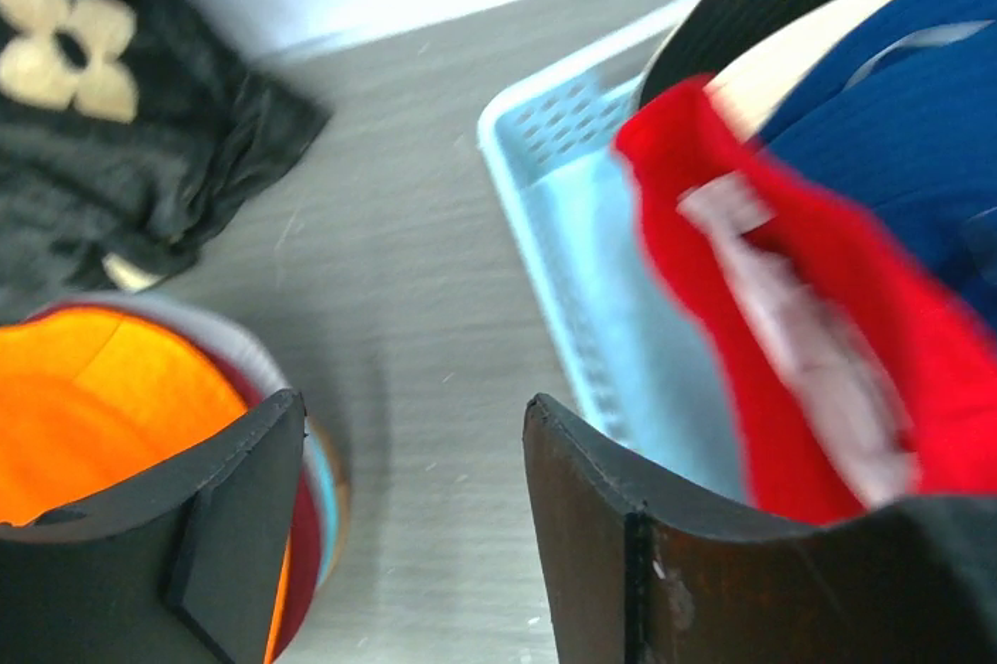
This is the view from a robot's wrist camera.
### Still short of the red hat at (820, 340) after the jaws advance 2in straight ahead? Answer yes or no.
Yes

### Measure how far the blue hat at (935, 126) is from the gripper's fingertips. Use inches.
9.5

### can u tell if the red hat at (820, 340) is left or right of gripper
right

